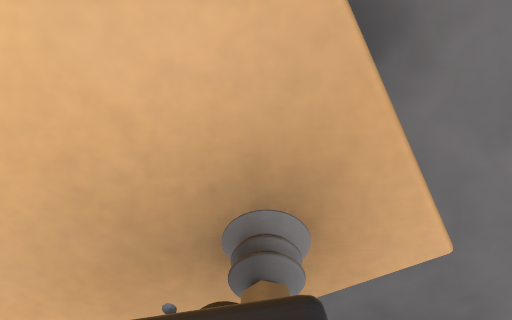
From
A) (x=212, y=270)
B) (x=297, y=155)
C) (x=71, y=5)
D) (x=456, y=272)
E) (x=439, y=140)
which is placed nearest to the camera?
(x=71, y=5)

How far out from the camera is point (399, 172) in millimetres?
115

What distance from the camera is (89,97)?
102 millimetres

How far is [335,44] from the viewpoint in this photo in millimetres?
95

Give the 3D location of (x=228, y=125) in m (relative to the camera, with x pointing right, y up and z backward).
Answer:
(-0.006, 0.008, -0.107)

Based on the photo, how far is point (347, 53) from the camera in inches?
3.79

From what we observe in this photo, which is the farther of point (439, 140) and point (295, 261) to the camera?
point (439, 140)

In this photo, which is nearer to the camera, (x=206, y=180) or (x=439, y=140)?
(x=206, y=180)

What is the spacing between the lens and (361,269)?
13.7 cm

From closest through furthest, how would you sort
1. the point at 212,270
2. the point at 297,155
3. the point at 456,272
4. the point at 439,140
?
1. the point at 297,155
2. the point at 212,270
3. the point at 439,140
4. the point at 456,272

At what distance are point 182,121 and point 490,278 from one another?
0.973 ft

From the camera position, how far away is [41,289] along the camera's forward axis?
14.2 cm

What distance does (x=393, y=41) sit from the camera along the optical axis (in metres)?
0.219

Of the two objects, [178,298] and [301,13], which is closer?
[301,13]

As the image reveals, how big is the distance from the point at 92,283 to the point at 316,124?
0.279 ft

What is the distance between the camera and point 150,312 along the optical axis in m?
0.149

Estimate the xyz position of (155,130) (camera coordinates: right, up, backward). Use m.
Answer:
(-0.023, 0.007, -0.107)

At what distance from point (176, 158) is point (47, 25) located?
1.57 inches

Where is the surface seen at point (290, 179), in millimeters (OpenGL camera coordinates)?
(9, -5, -116)

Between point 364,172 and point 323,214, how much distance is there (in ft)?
0.055

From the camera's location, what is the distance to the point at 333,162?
0.113m
